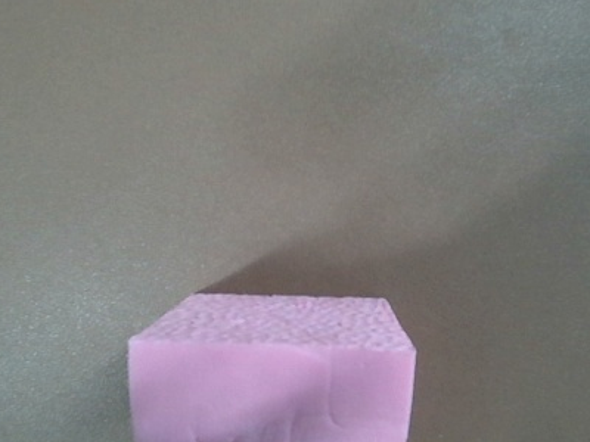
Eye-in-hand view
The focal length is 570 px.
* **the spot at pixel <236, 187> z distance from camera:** 7 inches.
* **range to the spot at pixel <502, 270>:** 7 inches.
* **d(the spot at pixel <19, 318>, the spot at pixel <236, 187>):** 3 inches.
